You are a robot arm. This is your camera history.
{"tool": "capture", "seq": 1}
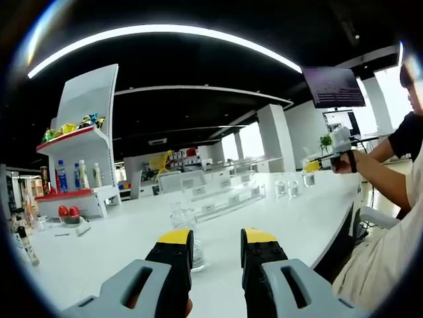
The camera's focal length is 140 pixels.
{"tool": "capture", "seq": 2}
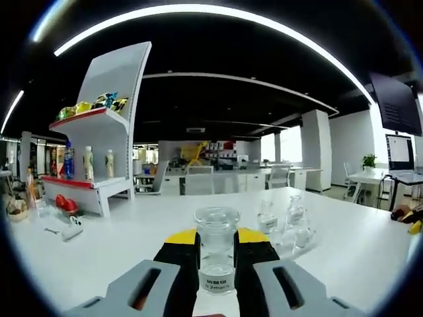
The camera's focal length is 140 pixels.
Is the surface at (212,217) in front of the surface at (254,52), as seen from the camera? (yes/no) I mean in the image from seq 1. Yes.
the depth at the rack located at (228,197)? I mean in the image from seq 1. 52 centimeters.
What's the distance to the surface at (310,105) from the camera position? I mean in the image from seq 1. 394 centimeters.
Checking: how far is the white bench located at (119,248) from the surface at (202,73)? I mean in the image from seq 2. 291 centimeters.
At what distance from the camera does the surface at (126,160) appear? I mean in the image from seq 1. 547 centimeters.
